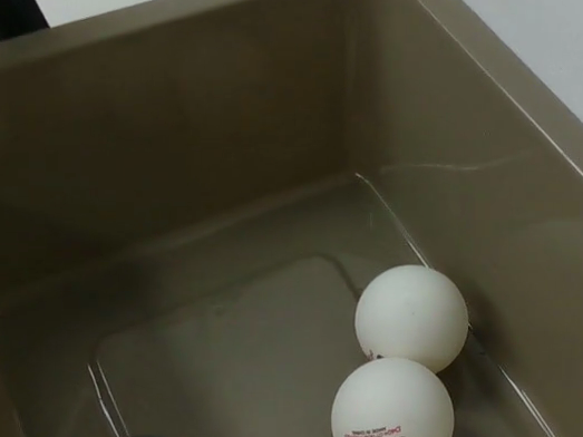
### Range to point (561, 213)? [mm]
308

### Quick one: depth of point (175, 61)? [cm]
37.8

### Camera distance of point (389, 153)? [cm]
41.2

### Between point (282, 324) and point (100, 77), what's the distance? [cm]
11.2

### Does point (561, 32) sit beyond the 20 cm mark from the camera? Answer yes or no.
yes

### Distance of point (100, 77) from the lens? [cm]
37.1

